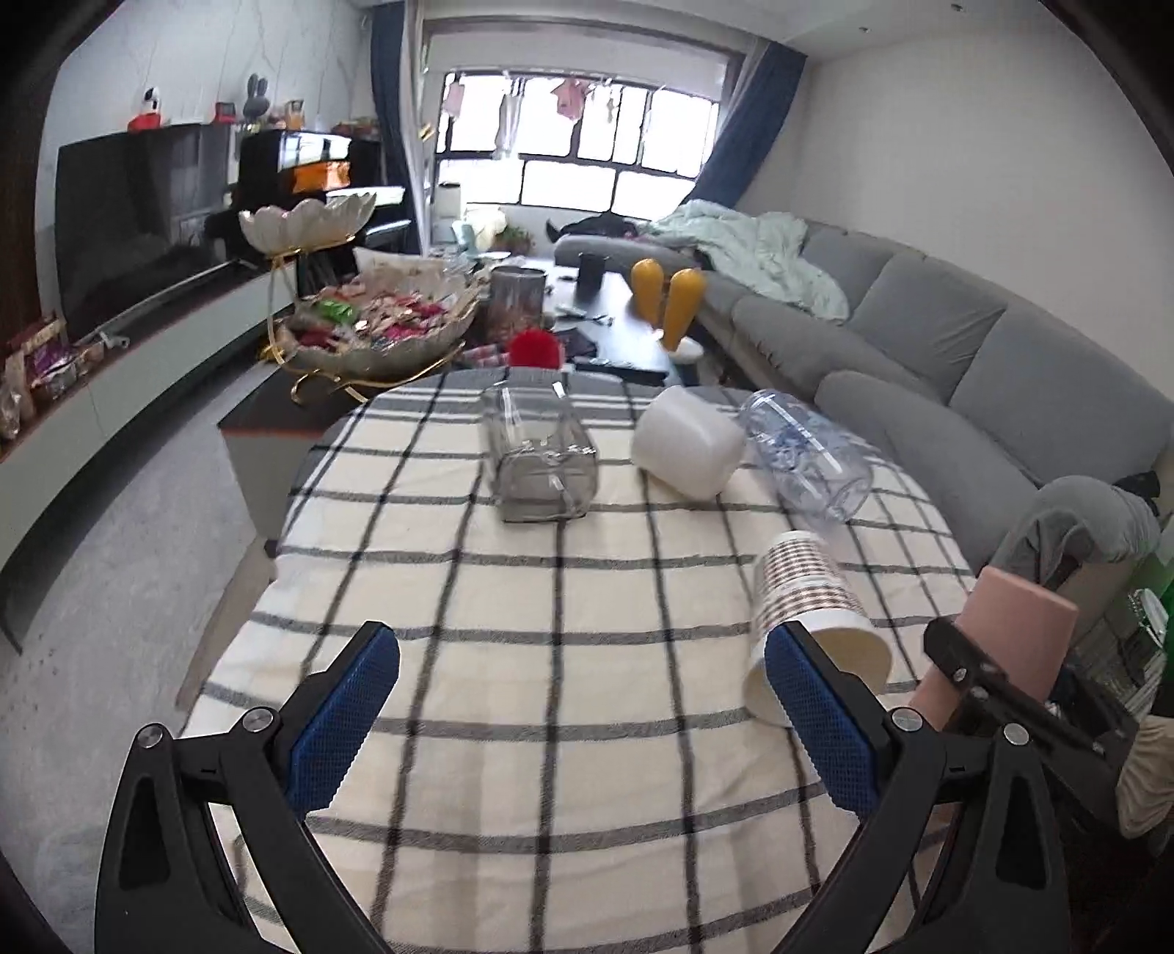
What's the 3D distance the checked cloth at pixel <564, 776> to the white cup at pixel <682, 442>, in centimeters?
roughly 22.2 centimeters
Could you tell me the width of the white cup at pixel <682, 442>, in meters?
I'd say 0.077 meters.
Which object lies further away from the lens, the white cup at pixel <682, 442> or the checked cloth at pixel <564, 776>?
the white cup
